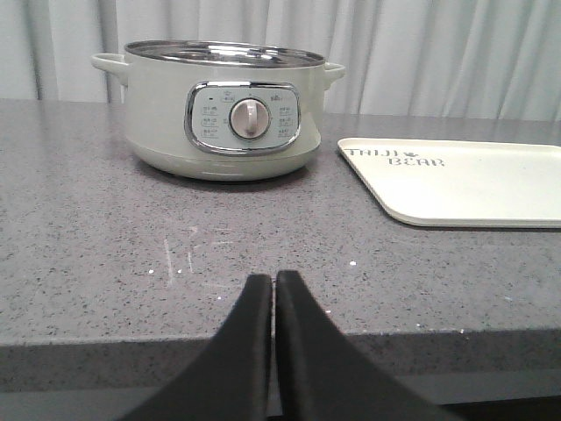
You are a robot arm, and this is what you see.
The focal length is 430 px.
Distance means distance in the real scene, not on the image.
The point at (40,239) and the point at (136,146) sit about 16 cm from each other.
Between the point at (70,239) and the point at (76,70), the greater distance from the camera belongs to the point at (76,70).
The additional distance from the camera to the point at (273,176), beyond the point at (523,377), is 18 cm.
